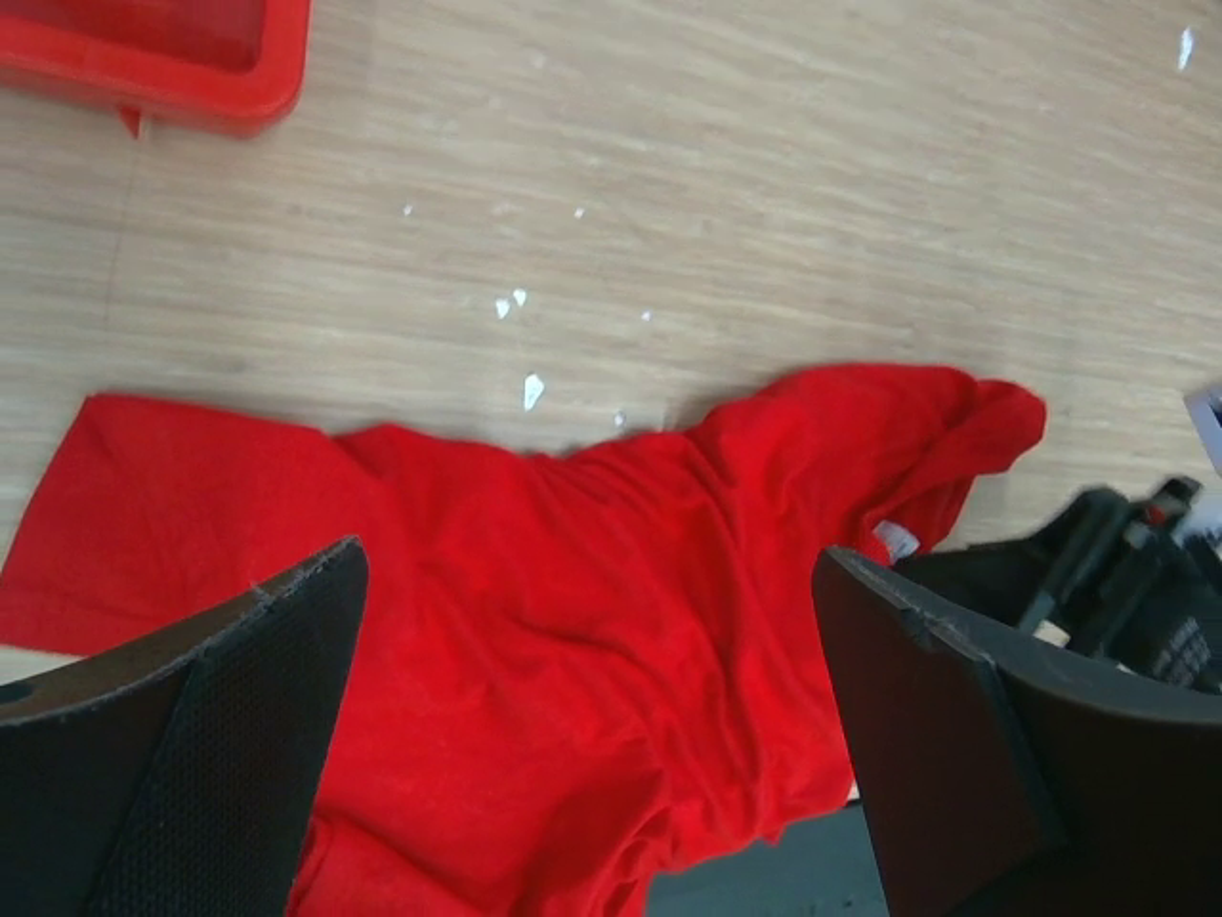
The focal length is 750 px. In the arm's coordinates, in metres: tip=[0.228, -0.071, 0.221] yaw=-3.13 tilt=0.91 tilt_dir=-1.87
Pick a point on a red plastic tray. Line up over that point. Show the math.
Red plastic tray: at (86, 46)
Spot straight below the gripper: (439, 494)
Gap right in the picture ≈ -0.114 m
Gap up in the picture ≈ 0.141 m
Picture right, in the arm's axes = (cos(yaw), sin(yaw)) = (cos(-3.13), sin(-3.13)) = (-1.000, -0.012)
Picture up, in the arm's axes = (-sin(yaw), cos(yaw)) = (0.012, -1.000)
Move = gap right × picture right + gap up × picture up = -0.114 × (-1.000, -0.012) + 0.141 × (0.012, -1.000) = (0.116, -0.140) m
Target = tip + move = (0.228, -0.071) + (0.116, -0.140) = (0.344, -0.211) m
Length of the move = √(0.116² + (-0.140)²) = 0.182 m
Already lined up (within 0.02 m)? 0.182 ≥ 0.02, so no
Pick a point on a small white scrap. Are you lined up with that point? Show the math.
Small white scrap: at (531, 390)
Spot straight below the gripper: (439, 494)
Gap right in the picture ≈ 0.046 m
Gap up in the picture ≈ 0.048 m
Picture right, in the arm's axes = (cos(yaw), sin(yaw)) = (cos(-3.13), sin(-3.13)) = (-1.000, -0.012)
Picture up, in the arm's axes = (-sin(yaw), cos(yaw)) = (0.012, -1.000)
Move = gap right × picture right + gap up × picture up = 0.046 × (-1.000, -0.012) + 0.048 × (0.012, -1.000) = (-0.045, -0.049) m
Target = tip + move = (0.228, -0.071) + (-0.045, -0.049) = (0.183, -0.120) m
Length of the move = √((-0.045)² + (-0.049)²) = 0.067 m
Lined up (within 0.02 m)? 0.067 ≥ 0.02, so no
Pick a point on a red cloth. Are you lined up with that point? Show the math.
Red cloth: at (587, 705)
Spot straight below the gripper: (439, 494)
Gap right in the picture ≈ 0.071 m
Gap up in the picture ≈ -0.105 m
Picture right, in the arm's axes = (cos(yaw), sin(yaw)) = (cos(-3.13), sin(-3.13)) = (-1.000, -0.012)
Picture up, in the arm's axes = (-sin(yaw), cos(yaw)) = (0.012, -1.000)
Move = gap right × picture right + gap up × picture up = 0.071 × (-1.000, -0.012) + (-0.105) × (0.012, -1.000) = (-0.072, 0.104) m
Target = tip + move = (0.228, -0.071) + (-0.072, 0.104) = (0.156, 0.033) m
Length of the move = √((-0.072)² + 0.104²) = 0.126 m
Lined up (within 0.02 m)? 0.126 ≥ 0.02, so no
